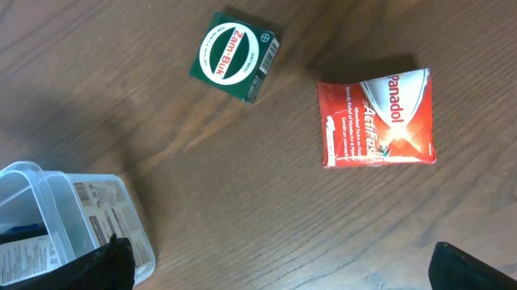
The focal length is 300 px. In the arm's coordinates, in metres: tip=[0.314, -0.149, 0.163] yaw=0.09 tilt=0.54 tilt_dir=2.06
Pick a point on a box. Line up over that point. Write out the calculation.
Box: at (240, 45)
Going straight down, the gripper lands at: (327, 206)
Offset right in the image ≈ -0.072 m
Offset up in the image ≈ 0.139 m
Image right, in the arm's axes = (cos(yaw), sin(yaw)) = (cos(0.09), sin(0.09)) = (0.996, 0.090)
Image up, in the arm's axes = (-sin(yaw), cos(yaw)) = (-0.090, 0.996)
Move = offset right × image right + offset up × image up = -0.072 × (0.996, 0.090) + 0.139 × (-0.090, 0.996) = (-0.084, 0.132) m
New position = tip + move = (0.314, -0.149) + (-0.084, 0.132) = (0.230, -0.017) m
Length of the move = √((-0.084)² + 0.132²) = 0.156 m
Lined up before the move (within 0.02 m)? 0.156 ≥ 0.02, so no
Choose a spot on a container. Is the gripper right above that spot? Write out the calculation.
Container: at (73, 202)
Going straight down, the gripper lands at: (327, 206)
Offset right in the image ≈ -0.188 m
Offset up in the image ≈ 0.005 m
Image right, in the arm's axes = (cos(yaw), sin(yaw)) = (cos(0.09), sin(0.09)) = (0.996, 0.090)
Image up, in the arm's axes = (-sin(yaw), cos(yaw)) = (-0.090, 0.996)
Move = offset right × image right + offset up × image up = -0.188 × (0.996, 0.090) + 0.005 × (-0.090, 0.996) = (-0.188, -0.012) m
New position = tip + move = (0.314, -0.149) + (-0.188, -0.012) = (0.126, -0.161) m
Length of the move = √((-0.188)² + (-0.012)²) = 0.188 m
Lined up (within 0.02 m)? 0.188 ≥ 0.02, so no
